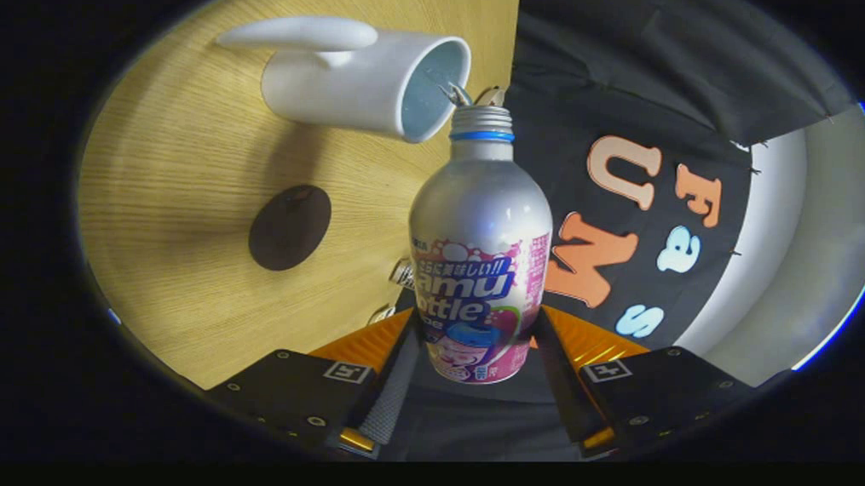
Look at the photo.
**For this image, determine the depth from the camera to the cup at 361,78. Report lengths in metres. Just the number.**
0.107

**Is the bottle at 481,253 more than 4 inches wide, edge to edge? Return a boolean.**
False

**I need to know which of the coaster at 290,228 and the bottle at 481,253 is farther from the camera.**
coaster

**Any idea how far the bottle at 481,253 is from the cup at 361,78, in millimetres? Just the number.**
103

